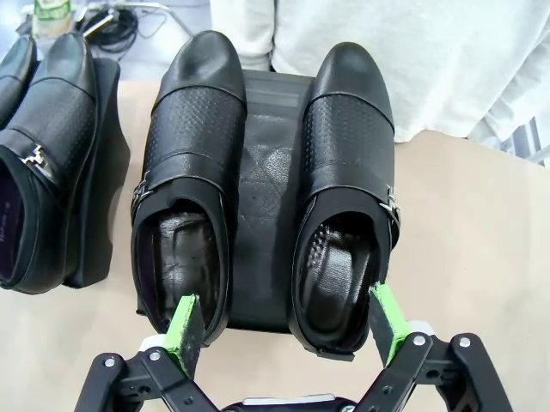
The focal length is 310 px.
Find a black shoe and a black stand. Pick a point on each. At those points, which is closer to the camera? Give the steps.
Black shoe: at (186, 196), depth ≈ 18.7 cm
Black stand: at (106, 173), depth ≈ 30.5 cm
Comparison: 18.7 < 30.5
Answer: black shoe
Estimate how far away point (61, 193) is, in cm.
23.1
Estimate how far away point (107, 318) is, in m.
0.327
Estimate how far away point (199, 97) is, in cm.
23.4
